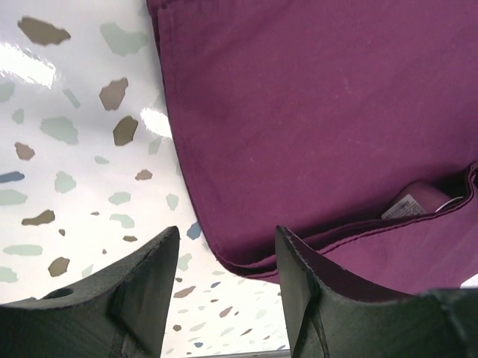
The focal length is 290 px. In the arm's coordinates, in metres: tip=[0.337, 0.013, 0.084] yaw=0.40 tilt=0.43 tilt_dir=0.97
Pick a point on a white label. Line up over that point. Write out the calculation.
White label: at (409, 204)
Going straight down, the gripper lands at: (194, 161)
Error right in the image: about 0.227 m
Error up in the image: about -0.096 m
Image right, in the arm's axes = (cos(yaw), sin(yaw)) = (cos(0.40), sin(0.40)) = (0.921, 0.389)
Image up, in the arm's axes = (-sin(yaw), cos(yaw)) = (-0.389, 0.921)
Move = error right * image right + error up * image up = 0.227 * (0.921, 0.389) + (-0.096) * (-0.389, 0.921) = (0.246, 0.000) m
Target = tip + move = (0.337, 0.013) + (0.246, 0.000) = (0.583, 0.013) m
Length of the move = sqrt(0.246^2 + 0.000^2) = 0.246 m
Already lined up (within 0.02 m)? 0.246 >= 0.02, so no
